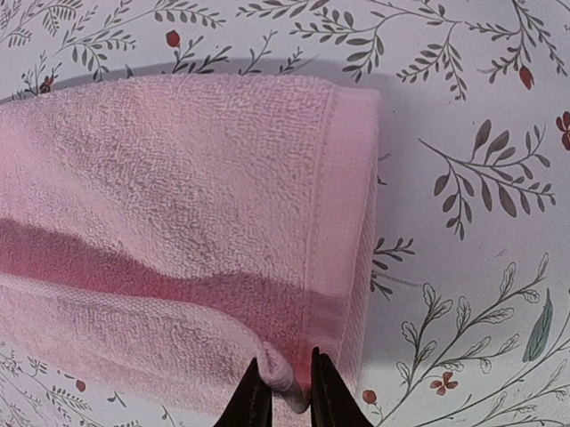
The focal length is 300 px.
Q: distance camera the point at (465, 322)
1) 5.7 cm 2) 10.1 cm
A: 2) 10.1 cm
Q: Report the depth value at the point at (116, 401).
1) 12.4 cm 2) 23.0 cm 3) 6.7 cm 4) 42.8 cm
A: 1) 12.4 cm
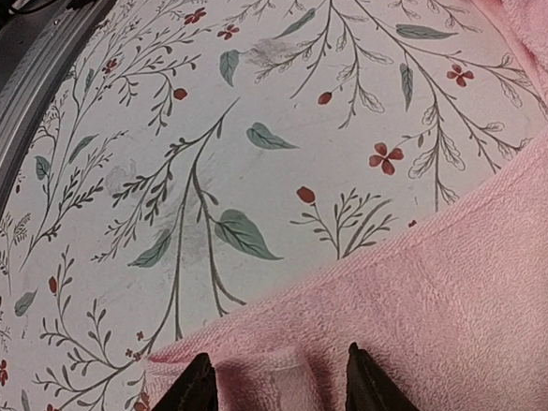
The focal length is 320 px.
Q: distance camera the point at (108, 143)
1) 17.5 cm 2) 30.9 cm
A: 1) 17.5 cm
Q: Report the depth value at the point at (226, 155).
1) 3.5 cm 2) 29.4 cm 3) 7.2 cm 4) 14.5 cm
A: 4) 14.5 cm
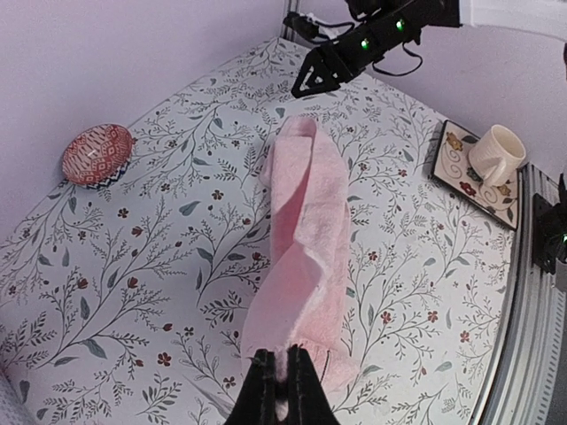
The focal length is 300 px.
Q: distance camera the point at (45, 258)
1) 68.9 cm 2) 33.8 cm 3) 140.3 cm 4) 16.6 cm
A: 2) 33.8 cm
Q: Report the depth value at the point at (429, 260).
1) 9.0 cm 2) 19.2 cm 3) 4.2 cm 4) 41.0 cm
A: 4) 41.0 cm
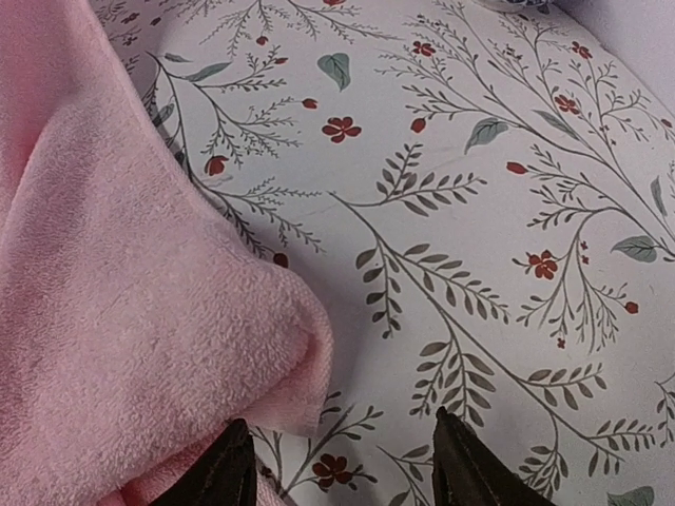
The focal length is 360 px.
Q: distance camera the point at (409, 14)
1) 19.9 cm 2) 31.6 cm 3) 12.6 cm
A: 1) 19.9 cm
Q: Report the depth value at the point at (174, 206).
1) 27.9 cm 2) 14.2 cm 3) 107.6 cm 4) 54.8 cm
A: 2) 14.2 cm
